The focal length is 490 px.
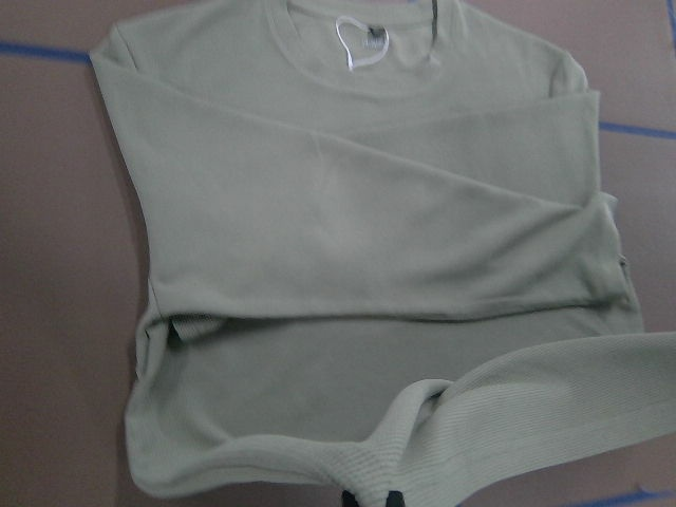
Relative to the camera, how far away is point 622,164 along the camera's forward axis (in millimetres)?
580

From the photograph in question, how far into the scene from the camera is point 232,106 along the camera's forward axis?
43.1 centimetres

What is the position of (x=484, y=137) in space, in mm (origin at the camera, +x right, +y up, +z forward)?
(152, 124, 514)

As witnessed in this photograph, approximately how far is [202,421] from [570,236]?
41.7 centimetres

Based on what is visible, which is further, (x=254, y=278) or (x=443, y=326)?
(x=443, y=326)

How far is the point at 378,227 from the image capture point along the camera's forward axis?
1.518ft

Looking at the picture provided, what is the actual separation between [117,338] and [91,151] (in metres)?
0.151

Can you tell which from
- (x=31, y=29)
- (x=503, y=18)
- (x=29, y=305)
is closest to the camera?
(x=29, y=305)

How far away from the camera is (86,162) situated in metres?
0.391

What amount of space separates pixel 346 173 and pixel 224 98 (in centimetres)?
12.7

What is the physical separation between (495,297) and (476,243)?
57 millimetres

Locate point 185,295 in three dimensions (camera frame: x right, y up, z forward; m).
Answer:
(-0.123, -0.031, 0.396)

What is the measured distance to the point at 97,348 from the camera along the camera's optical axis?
37.0 centimetres

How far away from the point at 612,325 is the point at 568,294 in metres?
0.064

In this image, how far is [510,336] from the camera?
0.487m

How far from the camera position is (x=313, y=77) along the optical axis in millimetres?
464

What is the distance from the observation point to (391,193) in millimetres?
473

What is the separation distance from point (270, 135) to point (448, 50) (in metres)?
0.223

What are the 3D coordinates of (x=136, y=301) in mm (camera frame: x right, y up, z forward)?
(-158, -35, 385)

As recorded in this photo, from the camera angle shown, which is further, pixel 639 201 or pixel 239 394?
pixel 639 201

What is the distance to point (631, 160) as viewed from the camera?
23.06 inches

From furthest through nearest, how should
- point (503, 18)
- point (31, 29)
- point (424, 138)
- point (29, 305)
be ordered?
point (503, 18) → point (424, 138) → point (31, 29) → point (29, 305)
